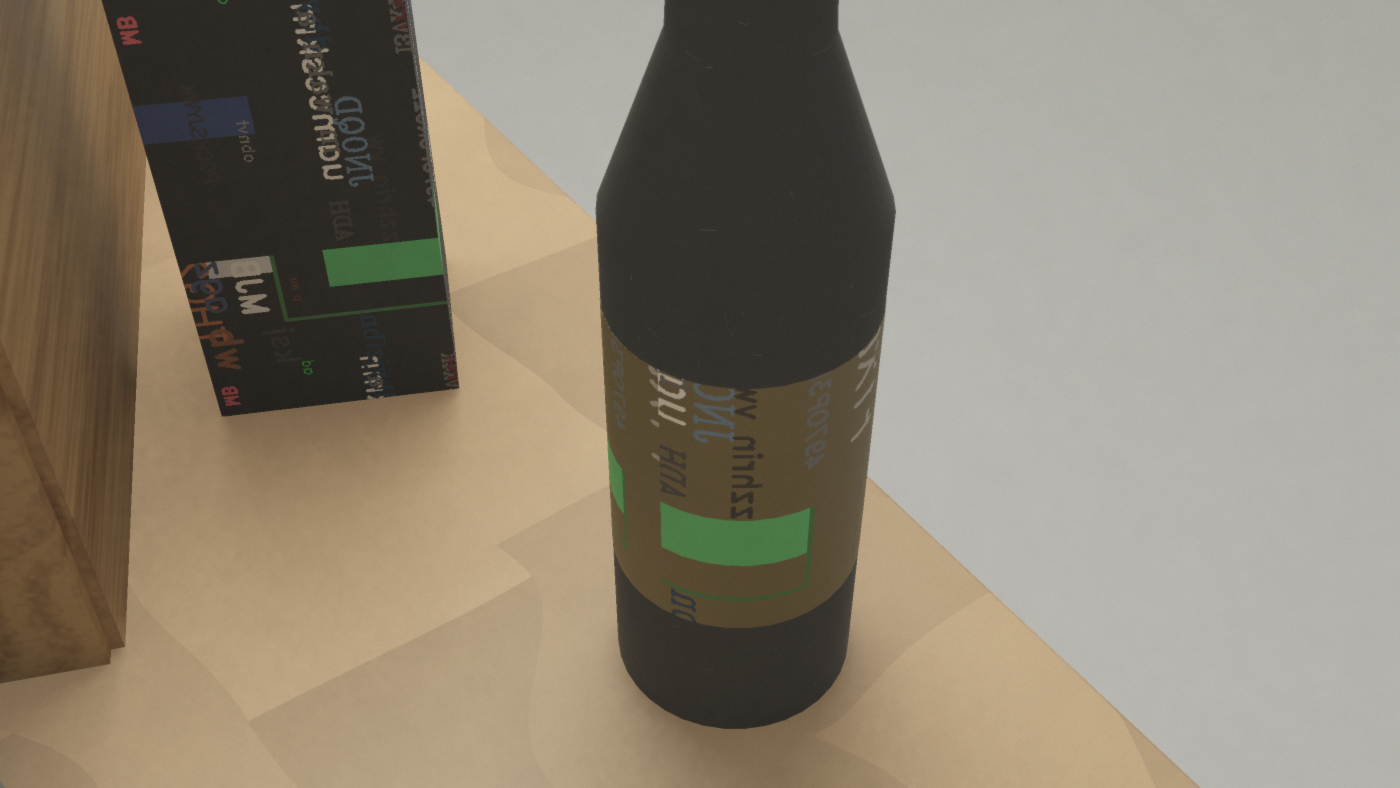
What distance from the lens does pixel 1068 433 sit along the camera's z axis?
140.9cm

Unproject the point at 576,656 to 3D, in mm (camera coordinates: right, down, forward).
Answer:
(-32, 68, 400)

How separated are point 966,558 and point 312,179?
96.6 centimetres

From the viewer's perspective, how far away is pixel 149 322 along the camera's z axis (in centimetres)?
49.5

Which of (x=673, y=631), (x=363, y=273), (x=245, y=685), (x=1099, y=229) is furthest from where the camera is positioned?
(x=1099, y=229)

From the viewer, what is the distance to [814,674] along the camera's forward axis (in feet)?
1.248

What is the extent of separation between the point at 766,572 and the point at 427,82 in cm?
32.4

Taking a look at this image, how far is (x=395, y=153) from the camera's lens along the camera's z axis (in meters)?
0.412

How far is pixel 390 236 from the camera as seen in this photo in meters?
0.429

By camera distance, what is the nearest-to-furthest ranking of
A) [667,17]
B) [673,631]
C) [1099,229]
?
[667,17], [673,631], [1099,229]

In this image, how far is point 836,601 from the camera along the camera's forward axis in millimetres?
368

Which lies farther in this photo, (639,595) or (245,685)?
(245,685)

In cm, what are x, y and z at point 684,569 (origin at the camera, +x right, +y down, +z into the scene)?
(-0.3, 3.9, 34.6)

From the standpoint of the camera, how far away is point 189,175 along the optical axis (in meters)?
0.405

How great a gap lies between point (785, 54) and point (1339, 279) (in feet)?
4.749

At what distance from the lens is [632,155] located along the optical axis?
0.292m

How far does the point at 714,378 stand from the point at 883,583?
134 millimetres

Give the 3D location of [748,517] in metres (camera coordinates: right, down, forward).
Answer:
(0.010, 0.026, 0.331)

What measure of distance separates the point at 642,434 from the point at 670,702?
0.294ft

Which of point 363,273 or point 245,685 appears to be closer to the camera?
point 245,685

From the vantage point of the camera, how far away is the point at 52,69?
0.424 meters

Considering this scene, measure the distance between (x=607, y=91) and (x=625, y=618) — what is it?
1.501m
